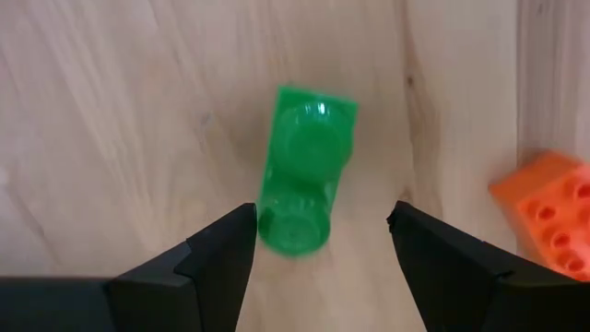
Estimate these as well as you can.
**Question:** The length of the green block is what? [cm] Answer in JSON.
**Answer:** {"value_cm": 6}

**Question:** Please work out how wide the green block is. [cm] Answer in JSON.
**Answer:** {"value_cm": 3}

